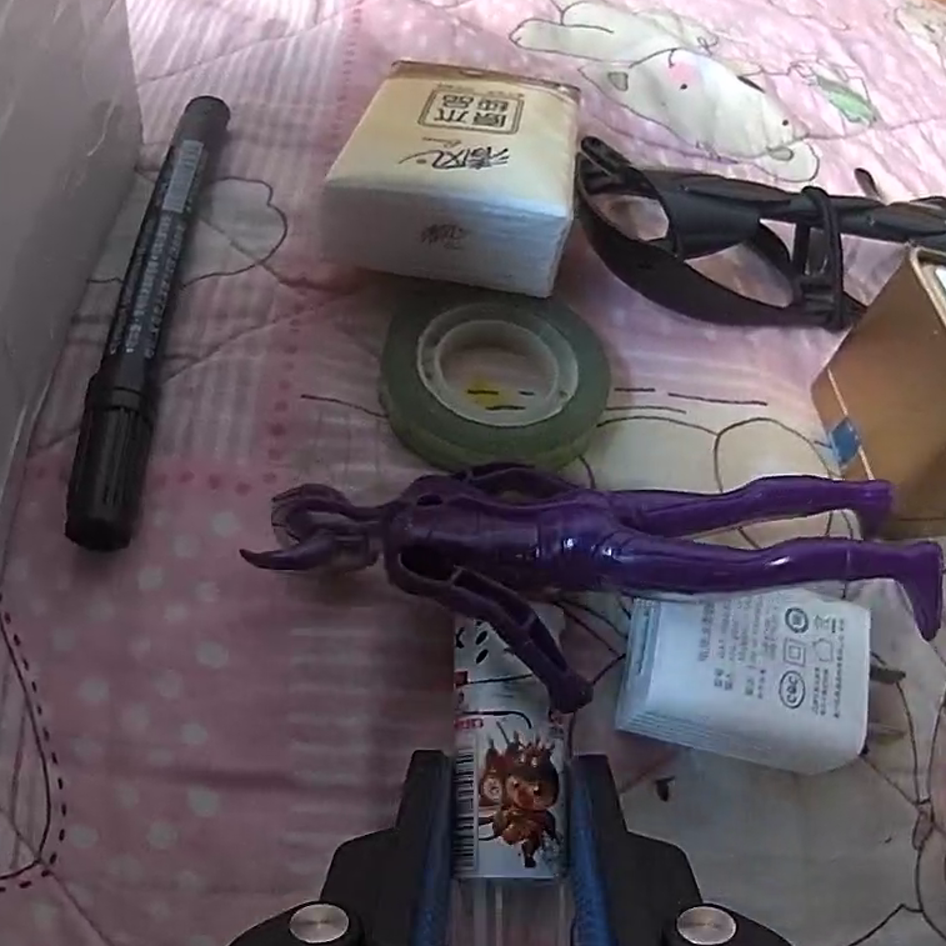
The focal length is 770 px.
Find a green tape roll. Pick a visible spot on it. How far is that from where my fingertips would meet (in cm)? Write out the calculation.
Where the fingertips would meet: at (501, 777), depth ~ 13.1 cm
Green tape roll: at (461, 423), depth ~ 14.9 cm
Forward = object depth - fingertip depth = 14.9 - 13.1 = 1.8 cm
Right of the fingertips ~ -0.8 cm
Down from the fingertips ~ -6.5 cm
Straight-line distance = sqrt(forward**2 + right**2 + down**2) = sqrt(1.8**2 + (-0.8)**2 + (-6.5)**2) = 6.8 cm
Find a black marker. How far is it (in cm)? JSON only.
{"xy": [121, 400], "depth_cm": 13.5}
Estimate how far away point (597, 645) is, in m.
0.142
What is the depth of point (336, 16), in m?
0.212
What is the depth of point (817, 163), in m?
0.224
